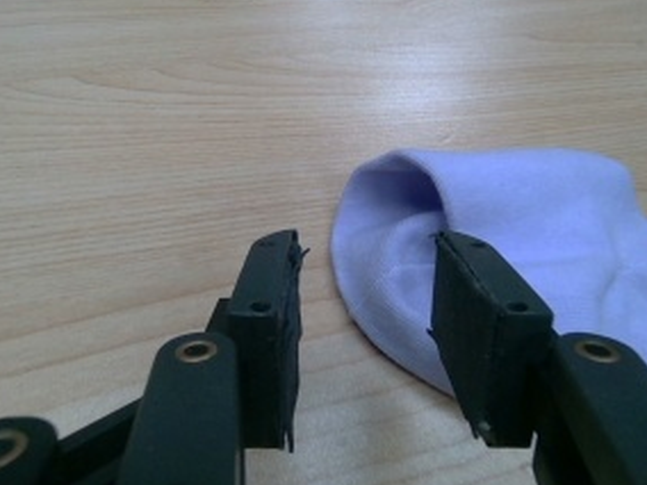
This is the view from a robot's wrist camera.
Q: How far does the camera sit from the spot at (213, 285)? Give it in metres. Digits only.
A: 0.137
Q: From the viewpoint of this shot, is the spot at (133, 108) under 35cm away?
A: yes
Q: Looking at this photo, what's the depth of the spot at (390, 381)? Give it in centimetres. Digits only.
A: 12.6
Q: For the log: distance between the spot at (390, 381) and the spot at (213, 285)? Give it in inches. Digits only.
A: 2.1
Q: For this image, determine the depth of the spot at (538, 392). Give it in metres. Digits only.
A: 0.071
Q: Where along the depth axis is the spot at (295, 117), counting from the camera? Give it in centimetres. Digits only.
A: 18.2
